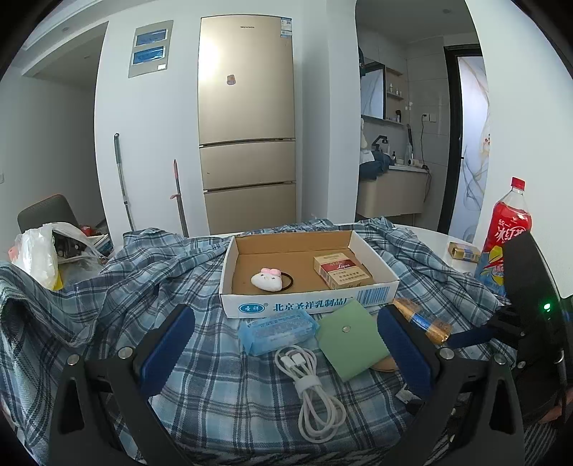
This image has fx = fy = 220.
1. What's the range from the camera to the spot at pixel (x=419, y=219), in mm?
2019 millimeters.
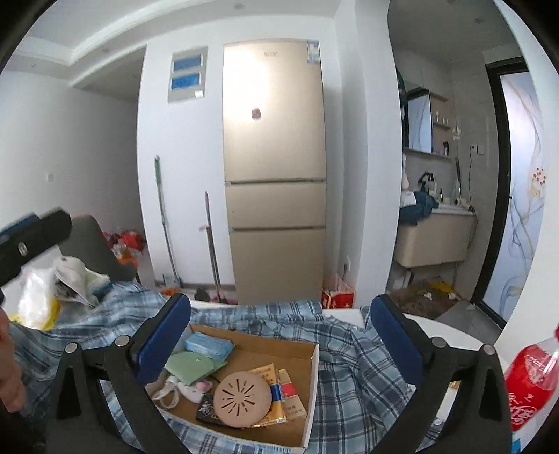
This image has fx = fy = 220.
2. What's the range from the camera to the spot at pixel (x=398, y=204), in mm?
1163 millimeters.
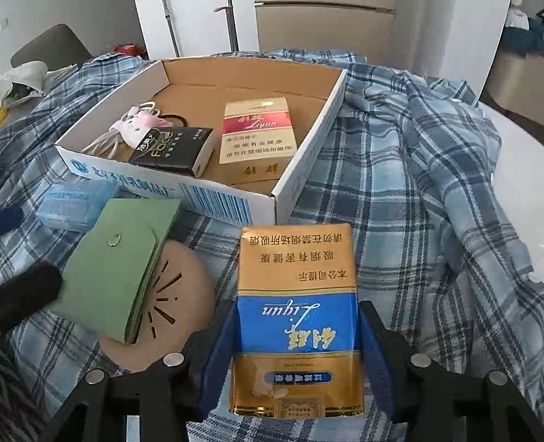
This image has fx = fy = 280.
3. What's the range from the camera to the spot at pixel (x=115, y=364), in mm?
131 millimeters.
